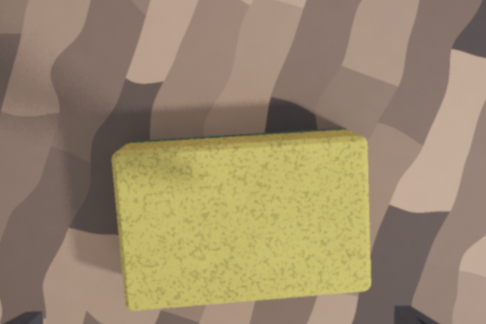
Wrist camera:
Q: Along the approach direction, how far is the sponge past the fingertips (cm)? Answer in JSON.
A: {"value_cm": 6.3}
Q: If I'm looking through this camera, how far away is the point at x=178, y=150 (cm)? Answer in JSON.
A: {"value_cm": 19.0}
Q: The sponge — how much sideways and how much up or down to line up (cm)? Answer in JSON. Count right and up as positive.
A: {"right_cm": 0.6, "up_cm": 1.0}
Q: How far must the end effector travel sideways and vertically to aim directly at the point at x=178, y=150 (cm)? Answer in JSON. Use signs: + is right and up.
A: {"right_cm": -2.1, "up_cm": 3.9}
